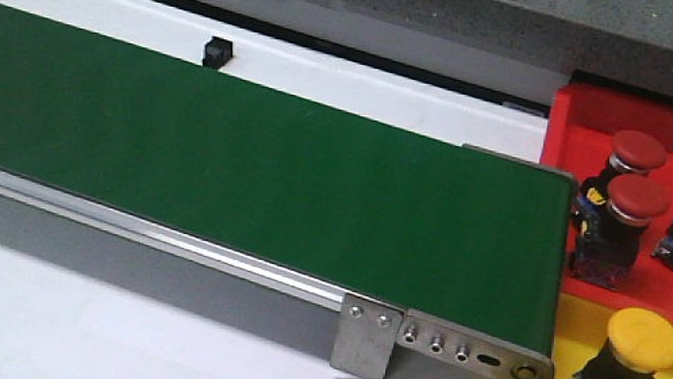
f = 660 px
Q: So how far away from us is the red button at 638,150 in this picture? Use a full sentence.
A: The image puts the red button at 638,150 at a depth of 44.7 cm.
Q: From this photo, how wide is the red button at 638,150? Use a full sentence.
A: The physical width of the red button at 638,150 comes out to 3.5 cm.
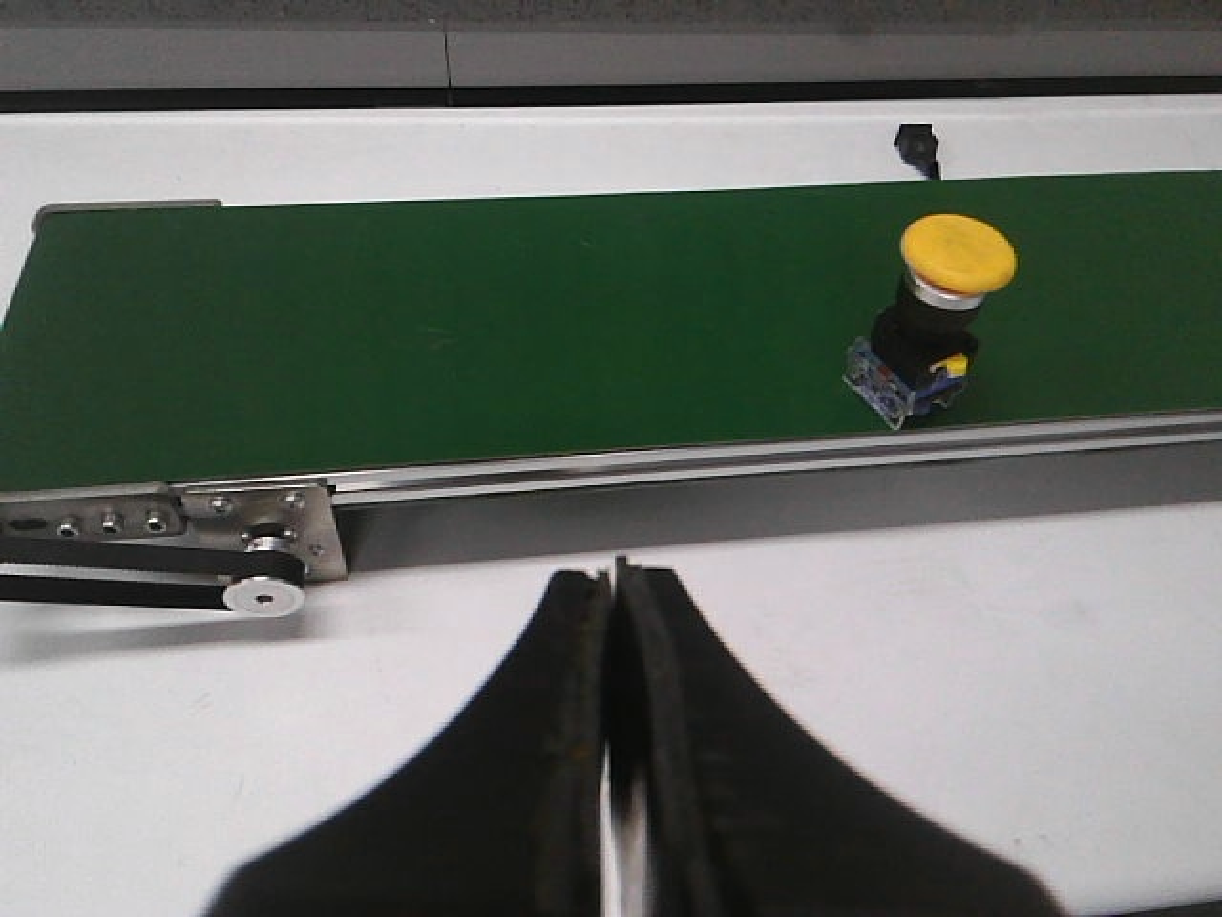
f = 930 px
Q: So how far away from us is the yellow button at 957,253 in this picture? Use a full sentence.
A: The image puts the yellow button at 957,253 at a depth of 32.3 cm.
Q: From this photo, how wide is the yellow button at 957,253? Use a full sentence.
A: The physical width of the yellow button at 957,253 comes out to 3.8 cm.
